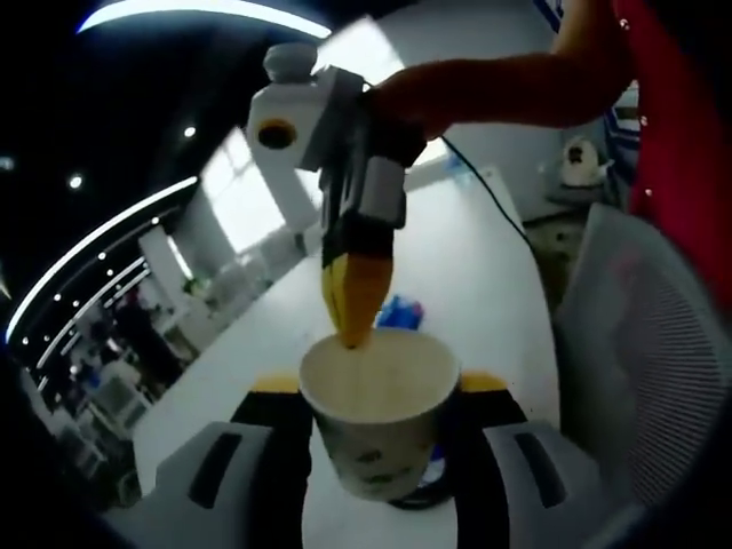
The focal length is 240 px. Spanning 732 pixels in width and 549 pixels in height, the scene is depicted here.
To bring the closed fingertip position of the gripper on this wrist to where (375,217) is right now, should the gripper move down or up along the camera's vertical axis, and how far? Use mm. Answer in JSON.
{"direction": "up", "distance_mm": 74}

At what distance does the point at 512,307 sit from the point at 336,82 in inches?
16.38

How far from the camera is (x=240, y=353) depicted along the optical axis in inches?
26.58

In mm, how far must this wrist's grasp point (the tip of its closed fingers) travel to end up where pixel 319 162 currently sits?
138

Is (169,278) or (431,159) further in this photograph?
(169,278)

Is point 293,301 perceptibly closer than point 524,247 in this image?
No

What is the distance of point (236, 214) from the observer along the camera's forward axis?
3667 mm

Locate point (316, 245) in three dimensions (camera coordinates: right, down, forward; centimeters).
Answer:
(-40.5, -15.5, 160.8)

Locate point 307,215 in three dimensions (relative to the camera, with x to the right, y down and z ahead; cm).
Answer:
(-91.9, -70.1, 310.4)

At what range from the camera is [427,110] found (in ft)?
0.498

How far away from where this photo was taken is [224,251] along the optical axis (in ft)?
13.933

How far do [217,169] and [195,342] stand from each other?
285.0 cm

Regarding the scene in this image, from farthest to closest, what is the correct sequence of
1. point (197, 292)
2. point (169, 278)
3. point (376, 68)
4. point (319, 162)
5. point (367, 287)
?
point (169, 278)
point (197, 292)
point (376, 68)
point (319, 162)
point (367, 287)

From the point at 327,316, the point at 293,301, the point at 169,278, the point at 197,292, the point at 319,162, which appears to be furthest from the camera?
the point at 169,278

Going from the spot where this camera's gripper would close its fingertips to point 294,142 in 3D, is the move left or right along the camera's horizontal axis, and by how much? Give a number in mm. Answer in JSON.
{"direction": "left", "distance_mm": 50}

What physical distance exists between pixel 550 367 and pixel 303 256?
2.743 metres

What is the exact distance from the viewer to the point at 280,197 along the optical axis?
122.39 inches

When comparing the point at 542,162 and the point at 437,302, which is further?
the point at 542,162

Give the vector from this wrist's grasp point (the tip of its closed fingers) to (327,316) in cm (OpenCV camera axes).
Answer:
(-13.3, 8.4, 53.9)

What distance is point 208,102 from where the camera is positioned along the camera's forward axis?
6.691 feet

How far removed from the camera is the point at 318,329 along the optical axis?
2.014ft

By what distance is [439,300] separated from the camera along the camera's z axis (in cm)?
50.4

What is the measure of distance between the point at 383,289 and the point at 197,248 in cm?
640.4

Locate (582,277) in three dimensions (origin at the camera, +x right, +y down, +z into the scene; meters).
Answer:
(0.258, 0.012, 0.222)

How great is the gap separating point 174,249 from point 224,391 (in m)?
5.643

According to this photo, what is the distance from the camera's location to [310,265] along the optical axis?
4.107ft

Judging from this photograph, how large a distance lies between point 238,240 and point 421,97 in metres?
4.611
